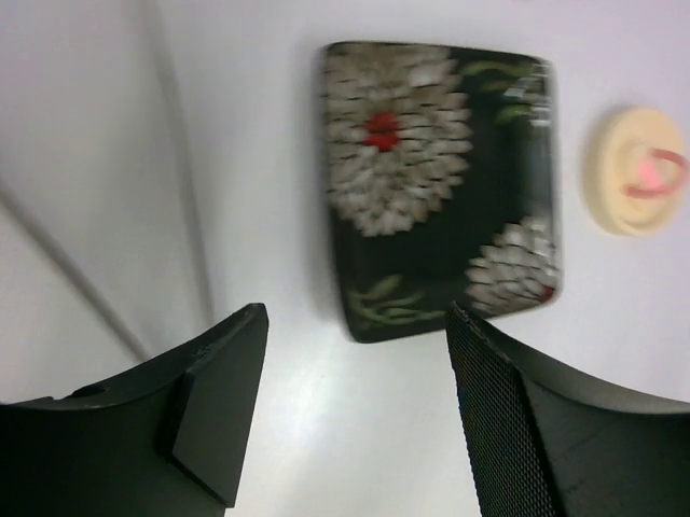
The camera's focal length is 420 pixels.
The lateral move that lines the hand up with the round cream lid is 0.256 m to the right.
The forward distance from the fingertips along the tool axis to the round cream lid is 0.221 m.
